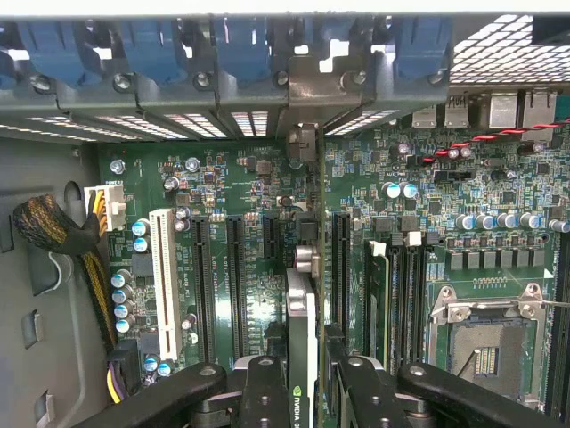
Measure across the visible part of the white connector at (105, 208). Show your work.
Actual span ≈ 2.3 cm
Edge pixels: (103, 185), (107, 229)
Span in pixels = √((107 - 103)² + (229 - 185)²) = 44 px
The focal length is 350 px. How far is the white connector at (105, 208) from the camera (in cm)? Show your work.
Depth = focal length × actual span / span in pixels = 350 × 2.3 / 44 = 18.3 cm
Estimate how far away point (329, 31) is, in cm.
8.3
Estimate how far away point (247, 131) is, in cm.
16.0
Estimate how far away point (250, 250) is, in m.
0.21
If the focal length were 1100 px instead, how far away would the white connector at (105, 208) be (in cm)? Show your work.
Depth = focal length × actual span / span in pixels = 1100 × 2.3 / 44 = 57.5 cm
